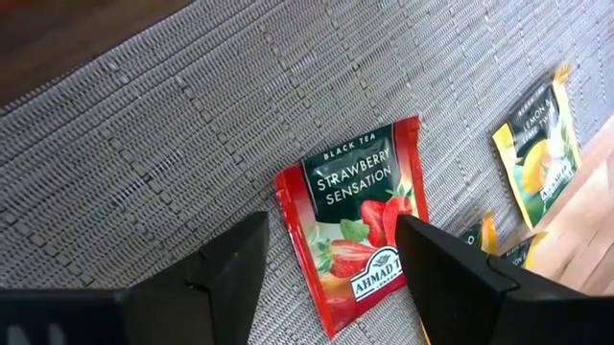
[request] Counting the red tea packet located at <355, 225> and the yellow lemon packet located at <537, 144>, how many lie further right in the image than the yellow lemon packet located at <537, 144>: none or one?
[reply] none
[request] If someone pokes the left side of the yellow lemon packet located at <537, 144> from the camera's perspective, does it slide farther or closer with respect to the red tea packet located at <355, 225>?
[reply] farther
